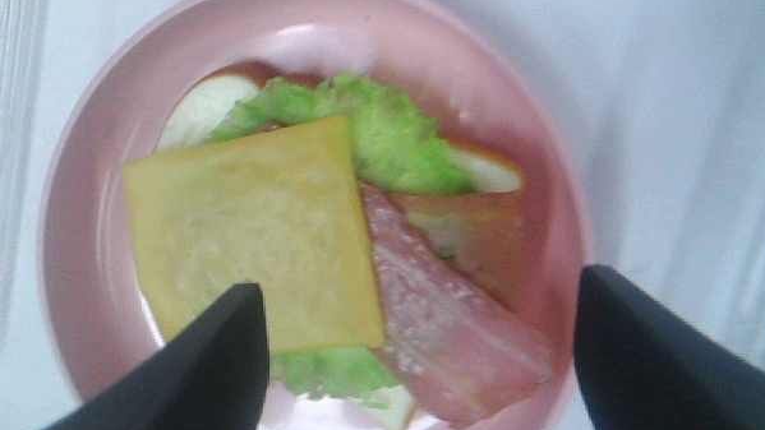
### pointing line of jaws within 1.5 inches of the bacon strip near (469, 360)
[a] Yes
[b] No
[b] No

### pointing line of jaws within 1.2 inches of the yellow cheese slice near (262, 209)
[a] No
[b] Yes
[a] No

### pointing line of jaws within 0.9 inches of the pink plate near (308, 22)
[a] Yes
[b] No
[b] No

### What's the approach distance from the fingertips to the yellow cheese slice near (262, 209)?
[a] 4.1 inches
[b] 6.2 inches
[a] 4.1 inches

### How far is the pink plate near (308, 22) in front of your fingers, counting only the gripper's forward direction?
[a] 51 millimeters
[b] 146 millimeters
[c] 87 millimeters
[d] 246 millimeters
[b] 146 millimeters

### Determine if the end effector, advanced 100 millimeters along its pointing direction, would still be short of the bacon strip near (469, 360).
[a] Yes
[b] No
[b] No

